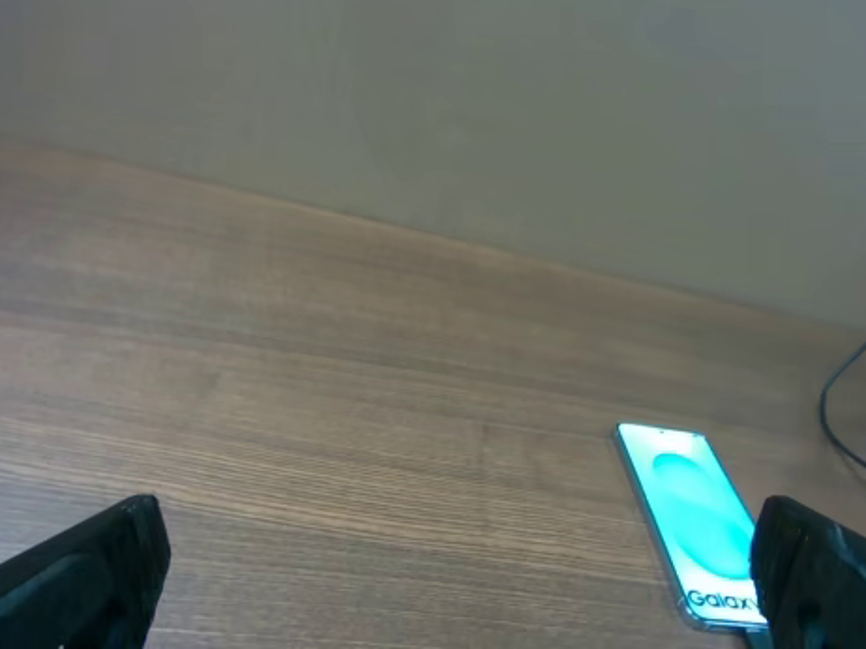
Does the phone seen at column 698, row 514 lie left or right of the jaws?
Right.

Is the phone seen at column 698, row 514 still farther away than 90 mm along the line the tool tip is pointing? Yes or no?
Yes.

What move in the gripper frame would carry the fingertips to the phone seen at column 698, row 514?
135 mm right; 190 mm down; 196 mm forward.

